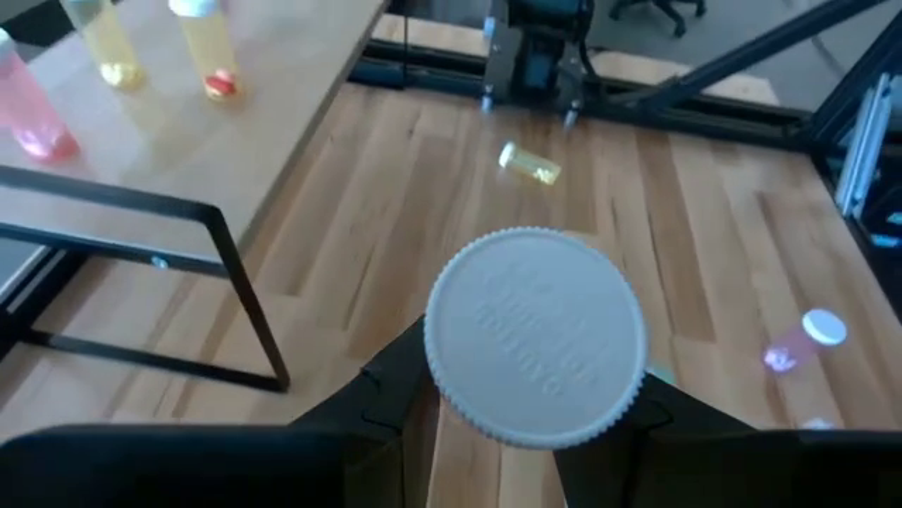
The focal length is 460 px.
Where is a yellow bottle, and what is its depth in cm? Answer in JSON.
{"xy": [205, 27], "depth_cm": 26.0}
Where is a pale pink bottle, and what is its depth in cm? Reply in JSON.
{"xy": [30, 117], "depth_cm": 23.2}
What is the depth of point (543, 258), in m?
0.069
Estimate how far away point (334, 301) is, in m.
0.378
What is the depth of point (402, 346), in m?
0.085
